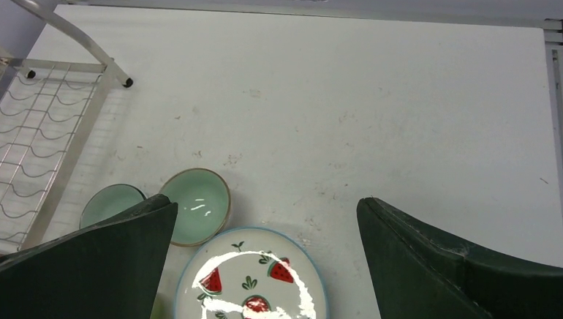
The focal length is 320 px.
Of the point at [558, 258] and the point at [489, 49], the shallower in depth is the point at [558, 258].
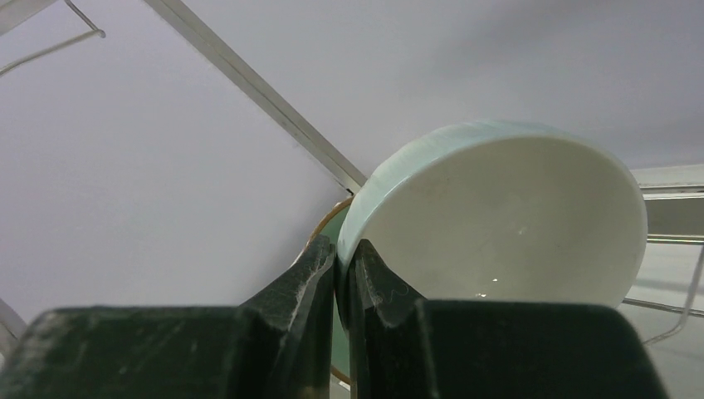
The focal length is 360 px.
Of the point at [475, 209] and the point at [529, 17], the shallower in depth is the point at [475, 209].
